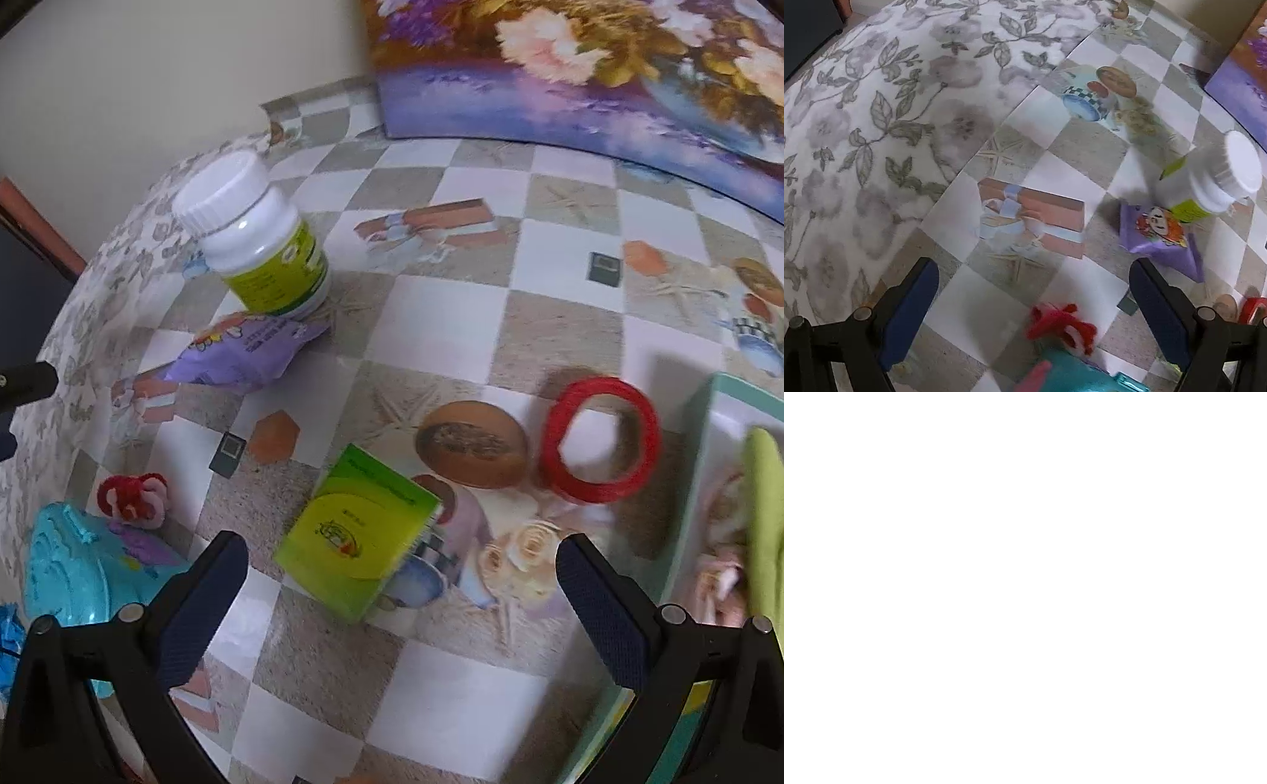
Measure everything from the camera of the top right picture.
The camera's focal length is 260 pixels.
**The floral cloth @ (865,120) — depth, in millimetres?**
227

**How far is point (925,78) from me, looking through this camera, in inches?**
9.7

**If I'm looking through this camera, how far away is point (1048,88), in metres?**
0.257

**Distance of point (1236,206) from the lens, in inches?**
9.4

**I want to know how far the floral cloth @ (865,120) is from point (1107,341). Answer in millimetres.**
317

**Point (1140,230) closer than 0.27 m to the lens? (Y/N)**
Y

